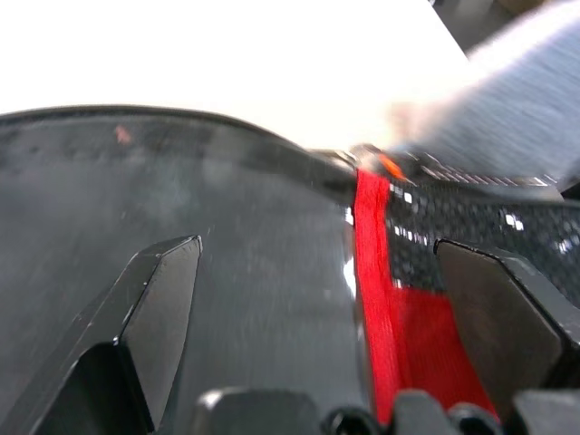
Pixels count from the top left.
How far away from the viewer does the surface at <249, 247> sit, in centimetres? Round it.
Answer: roughly 13 centimetres
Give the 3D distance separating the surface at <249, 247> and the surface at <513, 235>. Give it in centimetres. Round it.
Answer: roughly 9 centimetres
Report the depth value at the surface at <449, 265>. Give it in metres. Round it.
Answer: roughly 0.10 metres
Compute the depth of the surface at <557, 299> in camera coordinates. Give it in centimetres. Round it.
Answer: roughly 7 centimetres
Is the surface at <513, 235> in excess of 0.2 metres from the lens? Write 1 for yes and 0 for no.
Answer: 0
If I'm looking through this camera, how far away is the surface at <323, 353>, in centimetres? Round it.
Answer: roughly 11 centimetres
